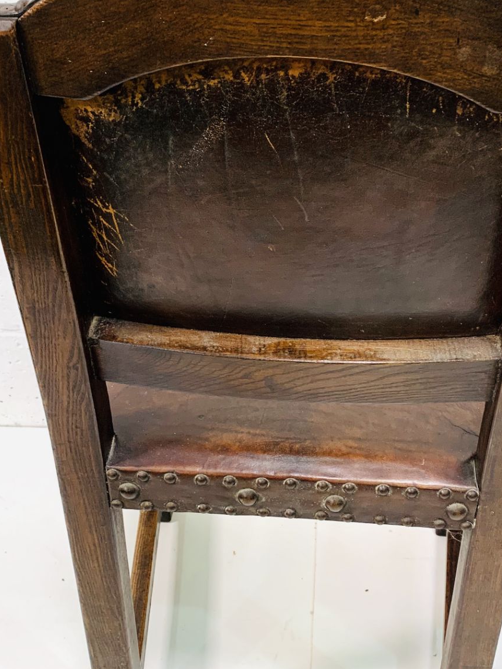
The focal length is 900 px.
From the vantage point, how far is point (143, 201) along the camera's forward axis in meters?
0.71

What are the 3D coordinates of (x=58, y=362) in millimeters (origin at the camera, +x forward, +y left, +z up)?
(837, 178, -26)

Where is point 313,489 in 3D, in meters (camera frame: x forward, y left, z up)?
(0.93, -0.06, -0.16)

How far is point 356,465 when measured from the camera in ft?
3.05

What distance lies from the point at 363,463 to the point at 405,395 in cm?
12

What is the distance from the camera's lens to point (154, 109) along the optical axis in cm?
64

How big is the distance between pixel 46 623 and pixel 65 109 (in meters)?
1.02

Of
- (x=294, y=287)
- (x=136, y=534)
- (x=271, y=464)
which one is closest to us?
(x=294, y=287)

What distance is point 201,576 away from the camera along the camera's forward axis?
151 cm

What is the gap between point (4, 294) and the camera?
1616mm

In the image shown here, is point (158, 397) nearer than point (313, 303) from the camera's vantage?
No

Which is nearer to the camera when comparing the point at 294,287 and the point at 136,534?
the point at 294,287

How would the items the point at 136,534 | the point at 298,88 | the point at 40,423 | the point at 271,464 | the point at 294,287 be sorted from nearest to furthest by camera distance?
the point at 298,88
the point at 294,287
the point at 271,464
the point at 136,534
the point at 40,423

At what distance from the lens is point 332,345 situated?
82 cm

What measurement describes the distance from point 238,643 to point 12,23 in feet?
3.50

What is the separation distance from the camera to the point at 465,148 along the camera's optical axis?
65 centimetres

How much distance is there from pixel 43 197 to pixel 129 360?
20 cm

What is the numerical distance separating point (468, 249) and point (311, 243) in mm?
132

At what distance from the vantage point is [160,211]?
28.2 inches

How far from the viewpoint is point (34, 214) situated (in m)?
0.71

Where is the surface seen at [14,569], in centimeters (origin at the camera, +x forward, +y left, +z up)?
(153, 40, -39)

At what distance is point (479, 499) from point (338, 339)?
0.79ft
